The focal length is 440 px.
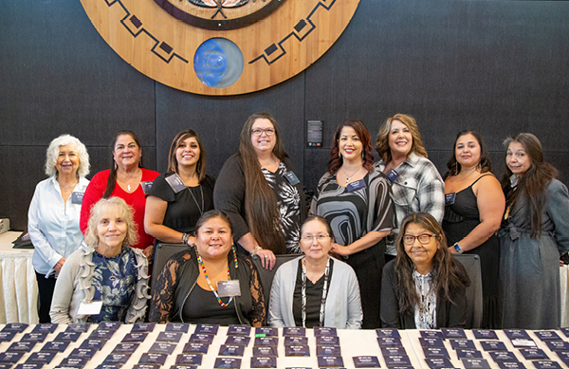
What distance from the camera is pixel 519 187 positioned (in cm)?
241

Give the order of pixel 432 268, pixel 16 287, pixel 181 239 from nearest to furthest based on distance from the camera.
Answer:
1. pixel 432 268
2. pixel 181 239
3. pixel 16 287

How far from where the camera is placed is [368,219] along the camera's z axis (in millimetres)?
2203

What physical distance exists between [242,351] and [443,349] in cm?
66

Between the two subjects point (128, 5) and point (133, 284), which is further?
point (128, 5)

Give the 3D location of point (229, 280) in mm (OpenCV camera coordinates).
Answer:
(-237, 417, 1922)

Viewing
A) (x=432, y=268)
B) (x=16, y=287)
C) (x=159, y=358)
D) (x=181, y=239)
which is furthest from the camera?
(x=16, y=287)

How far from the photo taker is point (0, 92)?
3220 mm

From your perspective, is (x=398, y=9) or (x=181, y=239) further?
(x=398, y=9)

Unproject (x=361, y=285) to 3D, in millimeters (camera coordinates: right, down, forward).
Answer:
(395, 519, 2253)

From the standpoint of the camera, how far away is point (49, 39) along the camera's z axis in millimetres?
3170

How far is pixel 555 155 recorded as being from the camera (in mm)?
3262

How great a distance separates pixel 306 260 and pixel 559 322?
4.99 feet

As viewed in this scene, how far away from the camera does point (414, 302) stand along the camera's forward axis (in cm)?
189

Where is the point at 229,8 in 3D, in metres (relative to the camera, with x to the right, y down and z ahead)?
(-0.38, -1.22, 3.03)

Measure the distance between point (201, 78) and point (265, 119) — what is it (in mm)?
1081

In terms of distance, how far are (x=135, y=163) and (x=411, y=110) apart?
1.96 meters

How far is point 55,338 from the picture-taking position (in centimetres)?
151

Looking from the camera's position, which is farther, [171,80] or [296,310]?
[171,80]

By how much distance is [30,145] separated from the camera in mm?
3263

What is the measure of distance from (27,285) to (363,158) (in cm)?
227

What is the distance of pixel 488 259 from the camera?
7.96ft

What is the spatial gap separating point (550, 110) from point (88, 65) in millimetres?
3385
